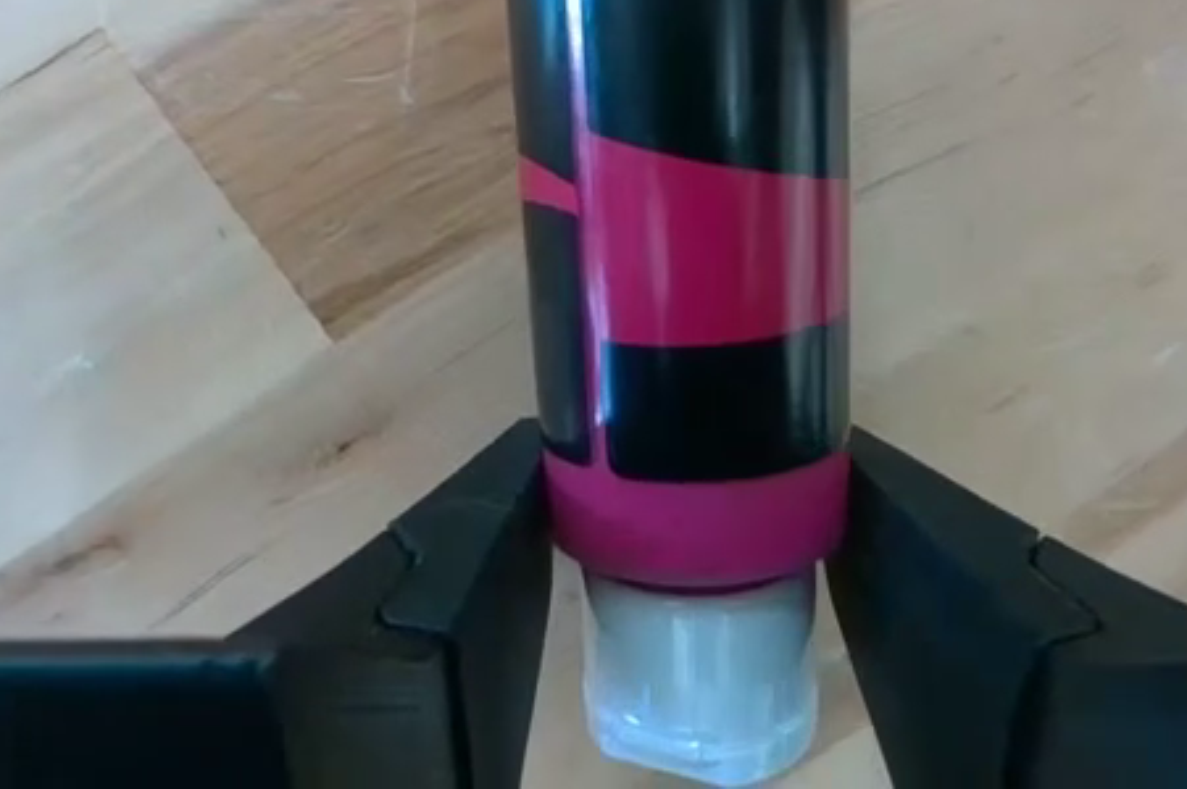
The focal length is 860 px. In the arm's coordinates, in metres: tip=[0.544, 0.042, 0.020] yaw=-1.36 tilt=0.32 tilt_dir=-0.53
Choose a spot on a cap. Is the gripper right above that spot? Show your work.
Cap: at (701, 679)
Where the gripper would land: (684, 470)
Error right in the picture ≈ -0.006 m
Error up in the picture ≈ -0.014 m
Picture right, in the arm's axes = (cos(yaw), sin(yaw)) = (cos(-1.36), sin(-1.36)) = (0.209, -0.978)
Picture up, in the arm's axes = (-sin(yaw), cos(yaw)) = (0.978, 0.209)
Move = error right × picture right + error up × picture up = -0.006 × (0.209, -0.978) + (-0.014) × (0.978, 0.209) = (-0.015, 0.003) m
Goal = tip + move = (0.544, 0.042) + (-0.015, 0.003) = (0.529, 0.045) m
Length of the move = √((-0.015)² + 0.003²) = 0.015 m
Lined up (within 0.02 m)? 0.015 < 0.02, so yes
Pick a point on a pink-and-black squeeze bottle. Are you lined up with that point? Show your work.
Pink-and-black squeeze bottle: at (680, 214)
Where the gripper would land: (684, 470)
Error right in the picture ≈ -0.011 m
Error up in the picture ≈ 0.032 m
Picture right, in the arm's axes = (cos(yaw), sin(yaw)) = (cos(-1.36), sin(-1.36)) = (0.209, -0.978)
Picture up, in the arm's axes = (-sin(yaw), cos(yaw)) = (0.978, 0.209)
Move = error right × picture right + error up × picture up = -0.011 × (0.209, -0.978) + 0.032 × (0.978, 0.209) = (0.029, 0.017) m
Goal = tip + move = (0.544, 0.042) + (0.029, 0.017) = (0.573, 0.059) m
Length of the move = √(0.029² + 0.017²) = 0.034 m
Lined up (within 0.02 m)? 0.034 ≥ 0.02, so no
